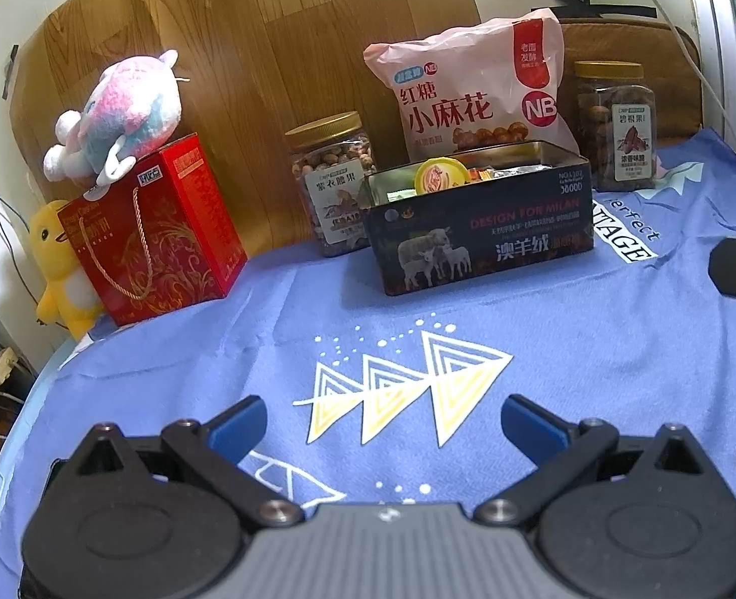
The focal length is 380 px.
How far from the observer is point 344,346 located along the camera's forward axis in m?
0.28

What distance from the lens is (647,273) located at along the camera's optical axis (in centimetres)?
23.8

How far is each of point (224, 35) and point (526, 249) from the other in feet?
1.47

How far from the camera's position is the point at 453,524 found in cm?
5.4

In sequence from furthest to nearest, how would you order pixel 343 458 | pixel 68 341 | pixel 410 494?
pixel 68 341, pixel 343 458, pixel 410 494

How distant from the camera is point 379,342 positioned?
27.6cm

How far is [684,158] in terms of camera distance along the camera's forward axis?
14.30 inches

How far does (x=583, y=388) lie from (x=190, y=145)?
471 mm

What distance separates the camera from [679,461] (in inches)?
2.43

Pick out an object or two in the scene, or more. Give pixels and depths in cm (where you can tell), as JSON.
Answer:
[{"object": "yellow-lidded cup", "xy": [441, 175], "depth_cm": 29.6}, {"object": "nut jar", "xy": [332, 181], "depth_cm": 39.3}, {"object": "yellow duck toy", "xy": [61, 267]}, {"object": "dark open tin", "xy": [480, 237], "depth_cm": 29.7}, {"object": "pink snack bag", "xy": [473, 91], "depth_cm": 35.4}, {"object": "red gift box", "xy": [154, 232], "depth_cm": 38.7}]

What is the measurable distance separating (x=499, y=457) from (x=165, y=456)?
16.0cm

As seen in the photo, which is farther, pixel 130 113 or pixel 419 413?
pixel 130 113

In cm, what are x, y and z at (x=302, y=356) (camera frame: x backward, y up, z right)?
(-28.9, -4.4, -5.1)

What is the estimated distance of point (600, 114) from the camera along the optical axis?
1.102 feet

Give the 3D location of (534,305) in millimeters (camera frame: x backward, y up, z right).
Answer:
(-258, -4, 123)

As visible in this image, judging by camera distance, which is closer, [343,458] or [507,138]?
[343,458]

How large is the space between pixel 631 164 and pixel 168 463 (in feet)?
1.66

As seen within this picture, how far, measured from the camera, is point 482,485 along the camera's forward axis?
166 millimetres
